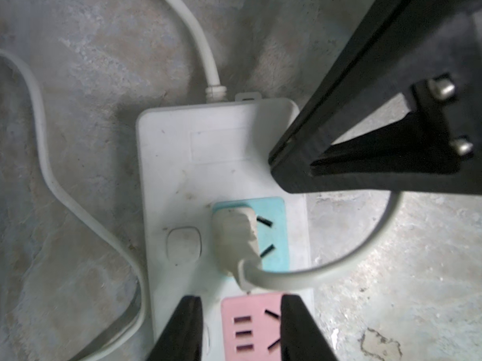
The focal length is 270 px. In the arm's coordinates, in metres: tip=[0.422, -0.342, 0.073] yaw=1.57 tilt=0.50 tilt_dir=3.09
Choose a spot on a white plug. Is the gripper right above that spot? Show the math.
White plug: pixel (233, 240)
Spot straight below the gripper: (240, 274)
Offset right in the picture: about -0.003 m
Offset up in the picture: about 0.018 m
Picture right, in the arm's axes = (cos(yaw), sin(yaw)) = (cos(1.57), sin(1.57)) = (0.001, 1.000)
Picture up, in the arm's axes = (-sin(yaw), cos(yaw)) = (-1.000, 0.001)
Move = offset right * picture right + offset up * picture up = -0.003 * (0.001, 1.000) + 0.018 * (-1.000, 0.001) = (-0.018, -0.003) m
Target = tip + move = (0.422, -0.342) + (-0.018, -0.003) = (0.404, -0.345) m
Distance to move = sqrt((-0.018)^2 + (-0.003)^2) = 0.018 m
Lined up (within 0.02 m)? 0.018 < 0.02, so yes
